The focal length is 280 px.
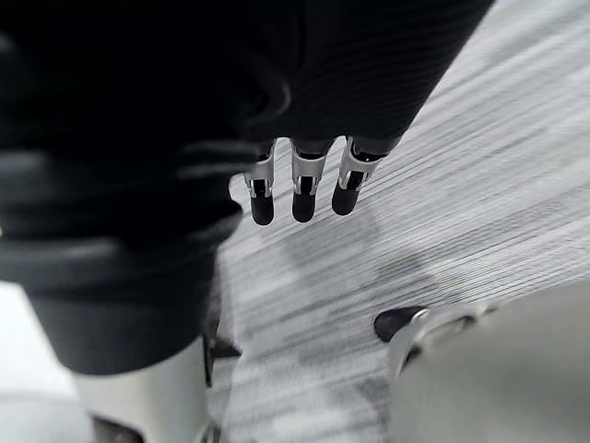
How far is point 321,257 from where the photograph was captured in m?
0.59

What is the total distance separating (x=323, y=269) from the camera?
59.0 cm

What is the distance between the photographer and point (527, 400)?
0.12m

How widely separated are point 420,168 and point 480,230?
15.3cm

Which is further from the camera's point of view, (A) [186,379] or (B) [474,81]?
(B) [474,81]

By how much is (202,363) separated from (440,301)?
20.63 inches

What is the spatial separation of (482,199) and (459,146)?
108mm

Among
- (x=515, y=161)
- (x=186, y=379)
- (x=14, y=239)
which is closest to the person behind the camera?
(x=14, y=239)

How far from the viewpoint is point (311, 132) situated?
0.233 ft

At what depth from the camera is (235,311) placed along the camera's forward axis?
2.181 ft

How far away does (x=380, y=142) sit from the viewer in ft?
0.34

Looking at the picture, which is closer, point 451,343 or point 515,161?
point 451,343

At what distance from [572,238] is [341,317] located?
0.40 m

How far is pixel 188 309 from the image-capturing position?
0.06 meters

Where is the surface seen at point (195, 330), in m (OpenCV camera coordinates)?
(-0.021, 0.022, 0.065)

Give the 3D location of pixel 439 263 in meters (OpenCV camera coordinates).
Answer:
(0.278, 0.054, 0.504)

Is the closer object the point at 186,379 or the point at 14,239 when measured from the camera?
the point at 14,239

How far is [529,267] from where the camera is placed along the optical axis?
17.80 inches

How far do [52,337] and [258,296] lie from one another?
0.60 metres

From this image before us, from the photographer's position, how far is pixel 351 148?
125mm

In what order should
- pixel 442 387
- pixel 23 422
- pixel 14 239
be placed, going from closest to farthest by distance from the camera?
pixel 14 239, pixel 442 387, pixel 23 422

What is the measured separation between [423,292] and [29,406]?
0.59 m

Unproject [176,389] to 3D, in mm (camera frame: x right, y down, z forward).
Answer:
(-25, 36, 64)
